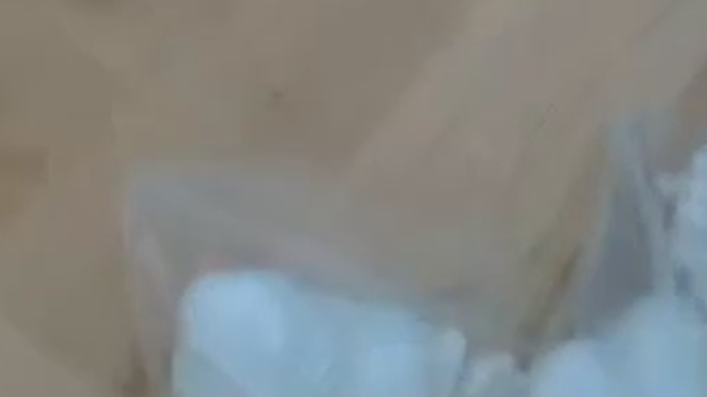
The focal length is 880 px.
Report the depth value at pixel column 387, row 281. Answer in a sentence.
From the lens, pixel column 387, row 281 is about 184 millimeters away.
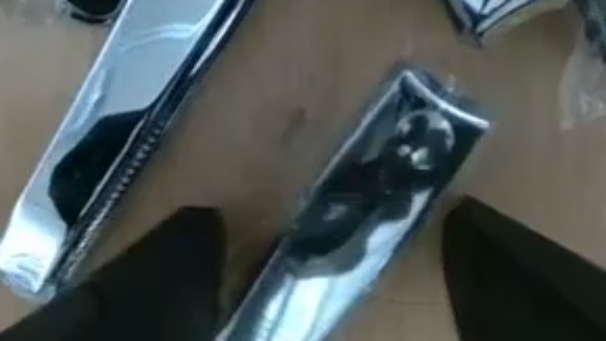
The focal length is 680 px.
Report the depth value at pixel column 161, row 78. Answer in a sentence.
From the lens, pixel column 161, row 78 is about 93 millimeters away.
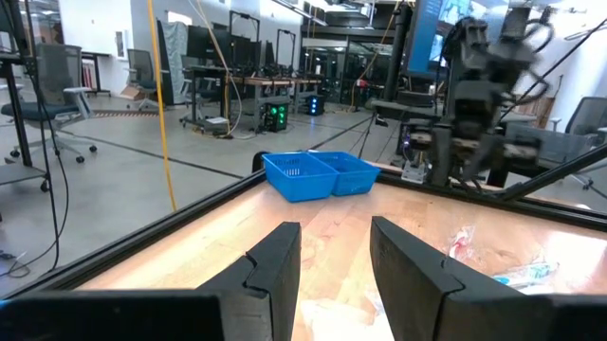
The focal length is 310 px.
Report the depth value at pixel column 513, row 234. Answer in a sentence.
From the lens, pixel column 513, row 234 is about 569 millimeters away.
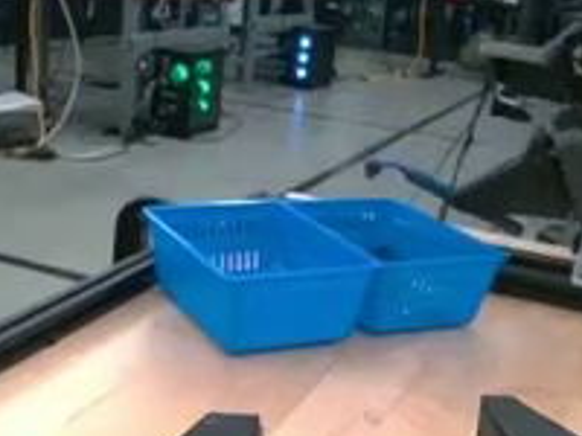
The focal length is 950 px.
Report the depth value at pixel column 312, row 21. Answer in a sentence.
From the lens, pixel column 312, row 21 is about 5136 millimeters away.
